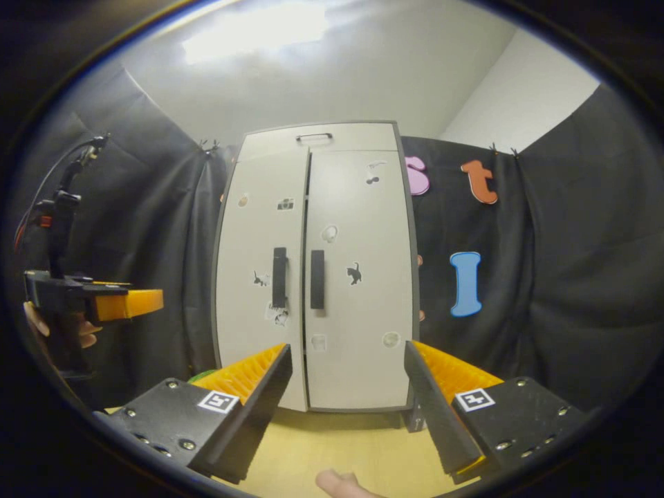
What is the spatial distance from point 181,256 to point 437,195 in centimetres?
115.8

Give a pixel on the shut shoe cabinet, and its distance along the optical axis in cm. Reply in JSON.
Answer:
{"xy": [319, 277], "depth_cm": 49.7}

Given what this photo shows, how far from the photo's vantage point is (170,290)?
0.725 m

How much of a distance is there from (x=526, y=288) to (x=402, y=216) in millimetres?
871

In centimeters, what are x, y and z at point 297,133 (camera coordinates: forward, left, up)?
(63.5, 12.2, 43.1)

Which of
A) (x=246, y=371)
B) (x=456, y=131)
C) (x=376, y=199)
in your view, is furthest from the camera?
(x=456, y=131)

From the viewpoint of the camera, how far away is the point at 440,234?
857mm

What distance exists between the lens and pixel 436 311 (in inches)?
31.71

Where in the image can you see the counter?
[346, 443]

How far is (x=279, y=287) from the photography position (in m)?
0.481

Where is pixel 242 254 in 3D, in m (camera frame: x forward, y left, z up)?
(0.530, 0.228, -0.014)

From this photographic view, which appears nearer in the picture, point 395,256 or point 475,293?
point 395,256

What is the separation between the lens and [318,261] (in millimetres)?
507

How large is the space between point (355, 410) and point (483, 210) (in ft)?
3.429

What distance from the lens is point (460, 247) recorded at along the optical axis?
84.0cm

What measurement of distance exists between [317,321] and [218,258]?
0.318 m

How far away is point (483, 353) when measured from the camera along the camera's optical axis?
744 millimetres

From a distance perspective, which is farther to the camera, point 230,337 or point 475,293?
point 475,293

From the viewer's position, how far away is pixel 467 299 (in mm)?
801
